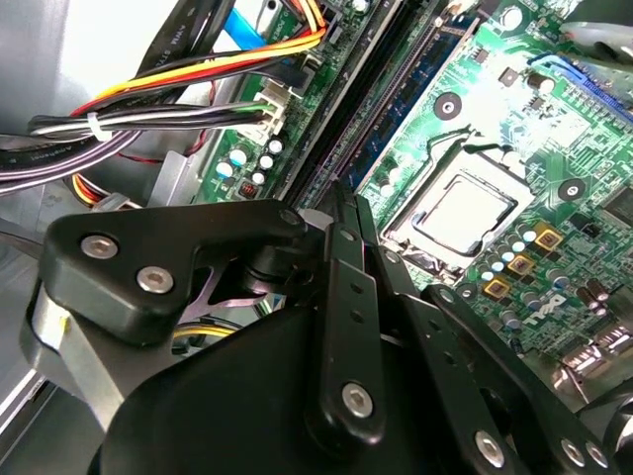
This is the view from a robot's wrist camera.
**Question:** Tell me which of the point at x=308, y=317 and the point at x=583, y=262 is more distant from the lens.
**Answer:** Of the pair the point at x=308, y=317 and the point at x=583, y=262, the one farther out is the point at x=583, y=262.

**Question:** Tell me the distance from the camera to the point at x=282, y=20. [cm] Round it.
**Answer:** The distance from the camera to the point at x=282, y=20 is 16 cm.

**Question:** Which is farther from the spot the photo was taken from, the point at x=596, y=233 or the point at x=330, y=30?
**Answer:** Of the point at x=596, y=233 and the point at x=330, y=30, the more remote from the camera is the point at x=596, y=233.

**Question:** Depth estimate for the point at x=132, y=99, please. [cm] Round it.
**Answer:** The point at x=132, y=99 has a depth from the camera of 13 cm.

